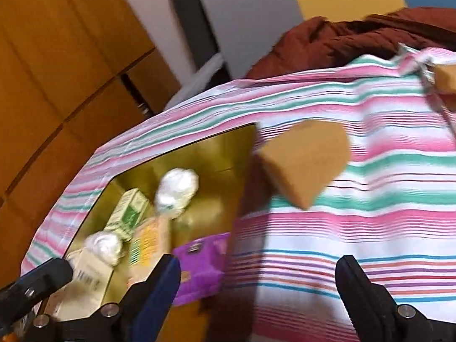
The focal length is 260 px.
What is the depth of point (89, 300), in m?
0.23
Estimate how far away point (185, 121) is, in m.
0.51
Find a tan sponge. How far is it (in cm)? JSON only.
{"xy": [305, 163], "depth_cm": 20.4}
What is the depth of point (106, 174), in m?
0.55
